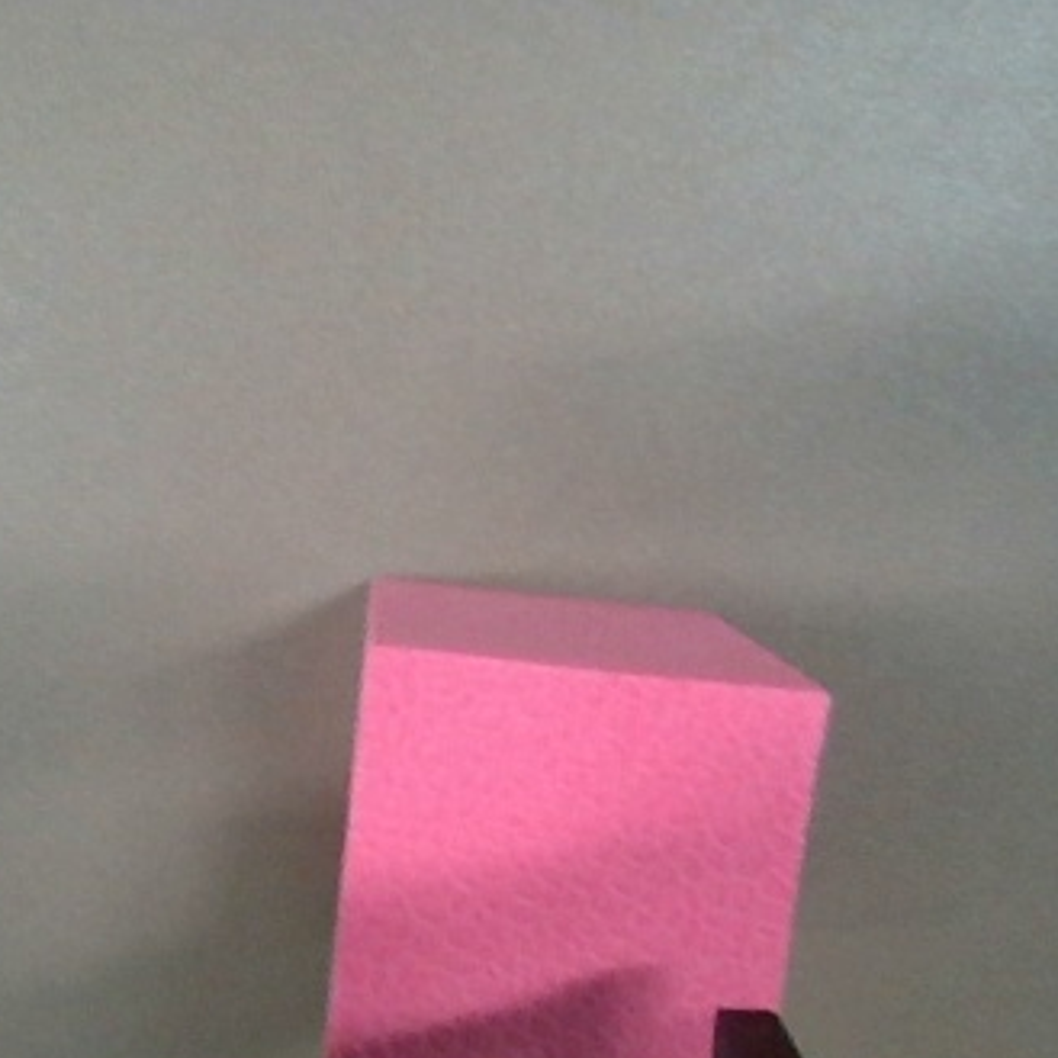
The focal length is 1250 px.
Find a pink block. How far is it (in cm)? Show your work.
Position in the image: (583, 776)
Edges: (347, 827), (798, 872)
Size in the image = √((798 - 347)² + (872 - 827)²) = 453 px
Actual size ≈ 5.8 cm
Depth = focal length × actual size / size in the image = 1250 × 5.8 / 453 = 16.0 cm
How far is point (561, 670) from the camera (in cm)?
15.4
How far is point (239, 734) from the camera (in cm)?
21.5
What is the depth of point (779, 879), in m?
0.159
